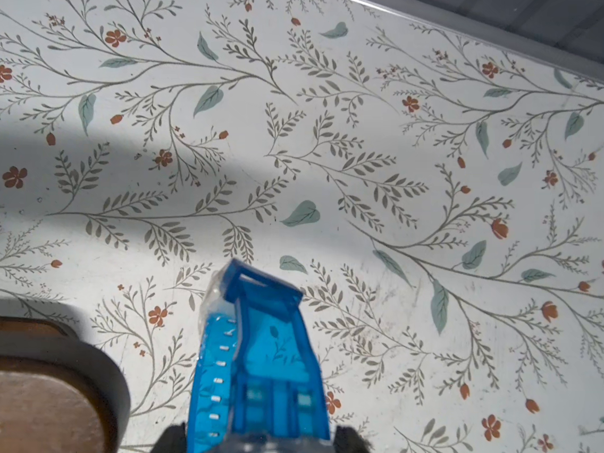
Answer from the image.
<question>Determine whether the blue watch located at 254,367 is located at a distance greater than 0.17 m from the camera.
A. Yes
B. No</question>
<answer>B</answer>
<question>Could you check if the surface at 452,399 is closer to the camera than 0.1 m?
A. Yes
B. No</question>
<answer>B</answer>
<question>Does the surface at 198,2 lie beyond 0.2 m of the camera?
A. No
B. Yes</question>
<answer>B</answer>
